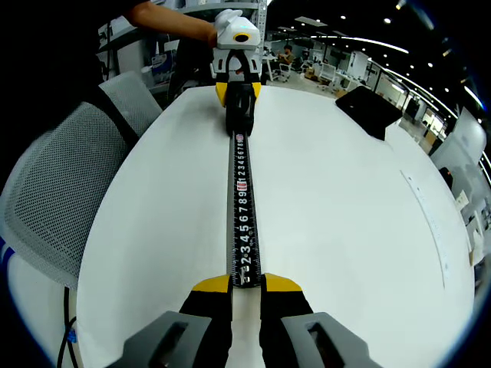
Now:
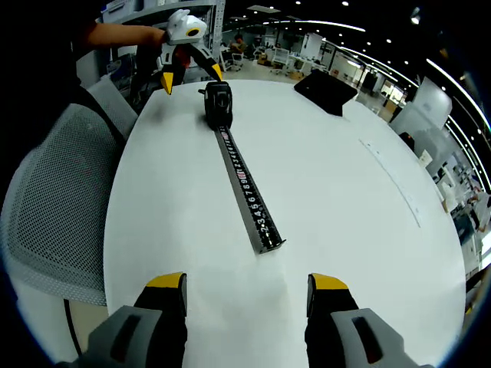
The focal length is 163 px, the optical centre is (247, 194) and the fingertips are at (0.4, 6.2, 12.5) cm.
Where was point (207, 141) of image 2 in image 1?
[218, 145]
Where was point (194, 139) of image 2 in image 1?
[207, 142]
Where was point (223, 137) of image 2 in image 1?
[236, 140]
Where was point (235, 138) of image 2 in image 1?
[252, 146]
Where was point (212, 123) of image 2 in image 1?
[230, 126]
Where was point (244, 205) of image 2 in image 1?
[231, 224]
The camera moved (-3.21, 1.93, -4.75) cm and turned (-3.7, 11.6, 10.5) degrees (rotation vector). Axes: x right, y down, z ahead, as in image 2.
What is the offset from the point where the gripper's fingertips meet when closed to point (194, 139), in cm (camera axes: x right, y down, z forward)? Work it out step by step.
Match in image 1: (207, 142)
Lens distortion: small
Without the rotation = (207, 142) rotated by (3.7, -11.6, -10.5) degrees = (157, 138)
Shift in x = 157 - 194 = -37 px
Pixels from centre = 157 - 247 = -90 px
Depth = (focal length * move right - pixels from centre * move ahead) / shift = (163 * (-3.21) - (-90) * (-4.75)) / (-37) = (-523.23 - 427.5) / (-37) = -950.73 / (-37) = 25.7 cm
Right of the camera: about -9.2 cm
Down from the camera: about -9.5 cm
Offset = (right, down, depth) - fingertips = (-9.2, -9.5, 25.7) - (0.4, 6.2, 12.5) = (-9.6, -15.7, 13.2) cm
Between the fingers? no
